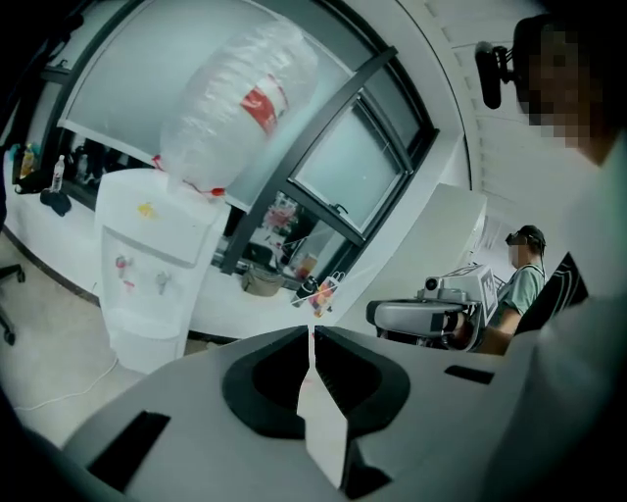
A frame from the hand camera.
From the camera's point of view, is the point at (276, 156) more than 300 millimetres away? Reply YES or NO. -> YES.
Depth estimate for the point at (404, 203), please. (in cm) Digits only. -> 108.3
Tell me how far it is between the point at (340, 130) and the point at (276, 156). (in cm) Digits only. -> 46.4
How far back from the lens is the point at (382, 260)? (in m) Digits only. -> 1.069
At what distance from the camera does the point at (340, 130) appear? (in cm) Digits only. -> 79.5
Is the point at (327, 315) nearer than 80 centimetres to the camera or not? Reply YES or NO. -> NO.
